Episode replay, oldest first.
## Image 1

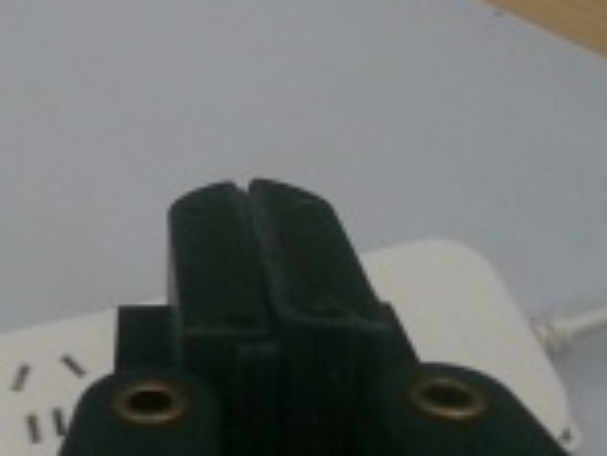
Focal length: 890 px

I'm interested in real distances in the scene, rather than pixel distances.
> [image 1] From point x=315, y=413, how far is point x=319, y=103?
My estimate is 26.7 cm.
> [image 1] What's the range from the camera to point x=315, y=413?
Roughly 7.8 cm.
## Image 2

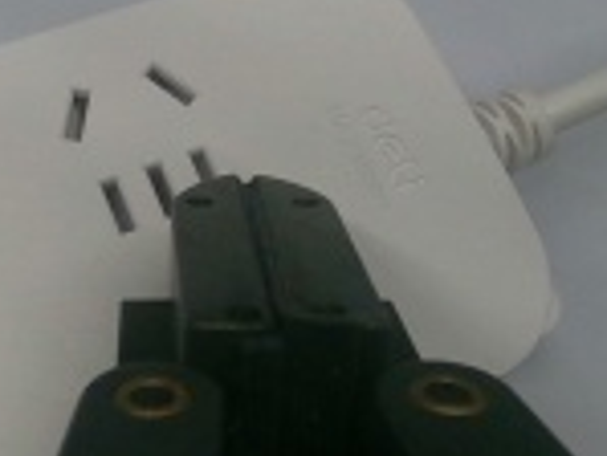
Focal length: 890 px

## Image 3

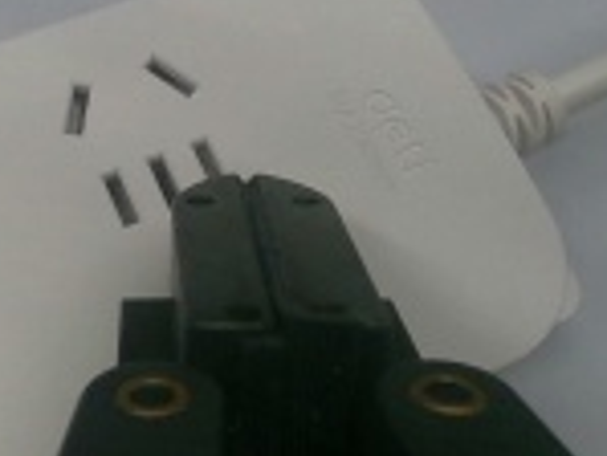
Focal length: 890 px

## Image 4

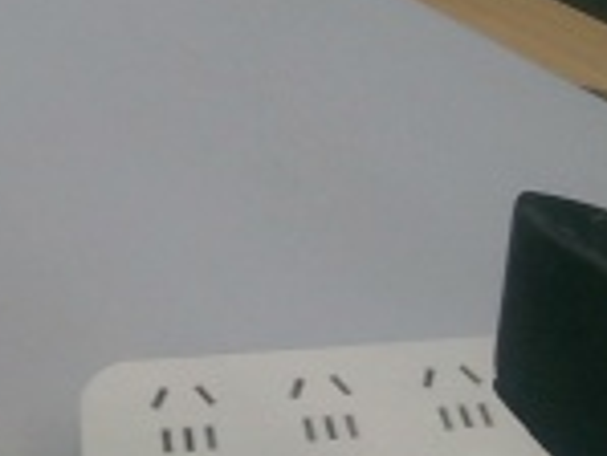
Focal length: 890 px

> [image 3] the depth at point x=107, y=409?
Depth: 6.9 cm.
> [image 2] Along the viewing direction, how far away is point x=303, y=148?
Maybe 12.3 cm.
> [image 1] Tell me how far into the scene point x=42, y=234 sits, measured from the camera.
Close to 28.0 cm.
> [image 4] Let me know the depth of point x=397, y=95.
43.3 cm.
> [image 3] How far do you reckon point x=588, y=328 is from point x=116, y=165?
About 8.5 cm apart.
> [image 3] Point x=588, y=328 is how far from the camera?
Approximately 15.5 cm.
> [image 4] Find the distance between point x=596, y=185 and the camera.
I'd say 41.2 cm.
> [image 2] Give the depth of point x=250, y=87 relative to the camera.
The depth is 12.4 cm.
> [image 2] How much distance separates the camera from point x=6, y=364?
Close to 10.3 cm.
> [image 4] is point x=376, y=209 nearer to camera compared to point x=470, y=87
Yes
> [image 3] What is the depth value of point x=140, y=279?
Roughly 10.8 cm from the viewpoint.
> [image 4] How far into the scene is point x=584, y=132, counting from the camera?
The depth is 43.7 cm.
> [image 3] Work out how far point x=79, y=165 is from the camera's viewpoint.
Its depth is about 11.3 cm.
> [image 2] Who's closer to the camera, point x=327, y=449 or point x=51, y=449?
Looks like point x=327, y=449.
